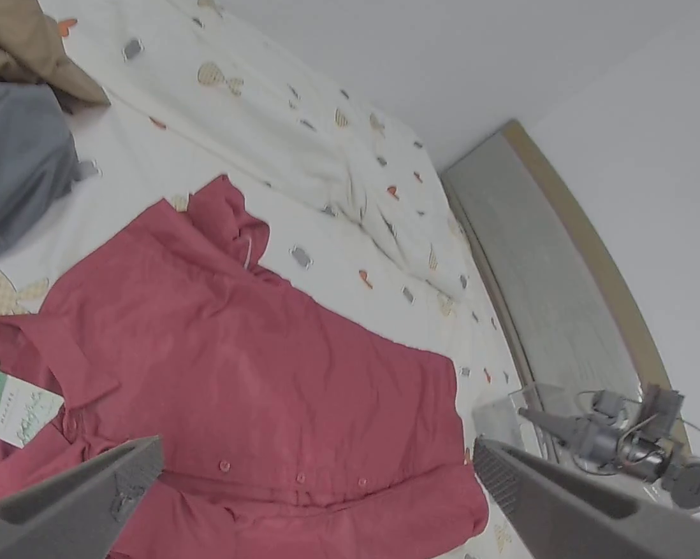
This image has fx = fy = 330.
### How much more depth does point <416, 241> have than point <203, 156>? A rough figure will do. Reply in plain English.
Seen from the camera, point <416, 241> lies further off than point <203, 156> by about 25 cm.

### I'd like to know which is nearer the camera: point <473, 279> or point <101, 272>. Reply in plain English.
Looking at point <473, 279> and point <101, 272>, what sits nearer the lens is point <101, 272>.

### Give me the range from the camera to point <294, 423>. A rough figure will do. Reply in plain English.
The scene depth at point <294, 423> is 36 cm.

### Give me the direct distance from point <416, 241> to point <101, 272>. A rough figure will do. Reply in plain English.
In the real scene, point <416, 241> and point <101, 272> are separated by 60 cm, point to point.

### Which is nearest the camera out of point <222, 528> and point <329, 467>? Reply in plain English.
Looking at point <222, 528> and point <329, 467>, what sits nearer the lens is point <222, 528>.

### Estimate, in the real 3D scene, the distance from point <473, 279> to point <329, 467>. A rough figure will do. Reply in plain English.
distance from point <473, 279> to point <329, 467> is roughly 90 cm

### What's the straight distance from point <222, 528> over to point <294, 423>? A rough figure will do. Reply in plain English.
The actual distance between point <222, 528> and point <294, 423> is close to 15 cm.

